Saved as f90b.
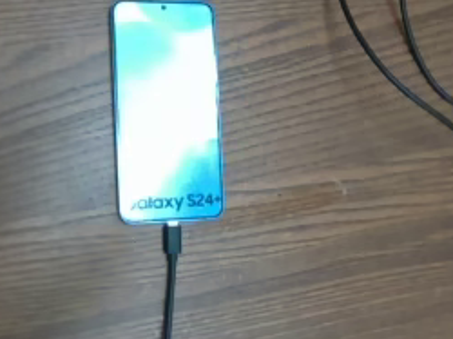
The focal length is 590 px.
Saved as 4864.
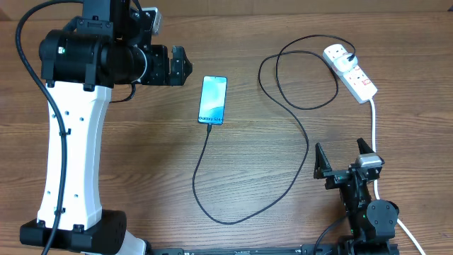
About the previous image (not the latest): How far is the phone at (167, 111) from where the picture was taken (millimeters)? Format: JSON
{"result_mm": 421}

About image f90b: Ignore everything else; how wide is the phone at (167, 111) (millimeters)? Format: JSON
{"result_mm": 77}

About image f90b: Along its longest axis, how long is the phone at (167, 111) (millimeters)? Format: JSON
{"result_mm": 158}

